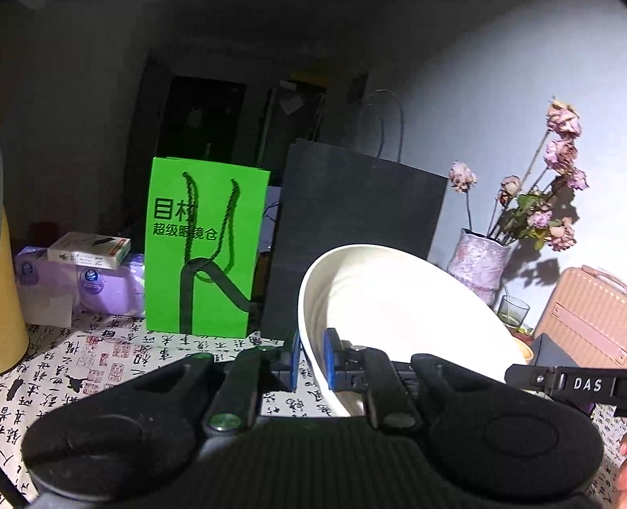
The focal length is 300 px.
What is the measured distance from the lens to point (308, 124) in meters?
2.897

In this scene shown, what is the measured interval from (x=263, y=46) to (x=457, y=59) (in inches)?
131.67

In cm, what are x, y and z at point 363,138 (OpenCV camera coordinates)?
(35.2, -82.3, 196.9)

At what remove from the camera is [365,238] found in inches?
18.22

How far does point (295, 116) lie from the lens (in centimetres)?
283.9

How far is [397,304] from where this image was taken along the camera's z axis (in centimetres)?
23.0

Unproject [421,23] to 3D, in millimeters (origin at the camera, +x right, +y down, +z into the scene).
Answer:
(658, -1420, 1322)

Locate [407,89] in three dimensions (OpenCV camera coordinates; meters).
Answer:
(0.544, -0.965, 1.485)

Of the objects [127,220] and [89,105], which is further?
[127,220]

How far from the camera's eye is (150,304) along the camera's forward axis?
1.345 ft

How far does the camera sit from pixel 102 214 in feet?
7.657

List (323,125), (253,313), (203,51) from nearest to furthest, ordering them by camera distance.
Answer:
(253,313), (323,125), (203,51)

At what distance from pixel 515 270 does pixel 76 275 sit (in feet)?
3.751

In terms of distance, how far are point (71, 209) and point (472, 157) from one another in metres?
2.945

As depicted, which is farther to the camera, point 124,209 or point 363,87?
point 124,209

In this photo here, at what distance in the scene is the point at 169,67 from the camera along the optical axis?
3208 mm

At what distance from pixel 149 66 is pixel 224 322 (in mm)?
3509

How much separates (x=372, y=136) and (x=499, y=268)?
1.525 metres

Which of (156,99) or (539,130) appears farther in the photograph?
(156,99)

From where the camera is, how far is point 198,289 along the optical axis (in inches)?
16.80

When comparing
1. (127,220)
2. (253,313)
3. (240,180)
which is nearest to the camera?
(240,180)

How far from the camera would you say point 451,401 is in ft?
0.201

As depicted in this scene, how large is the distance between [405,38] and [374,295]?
1.980m
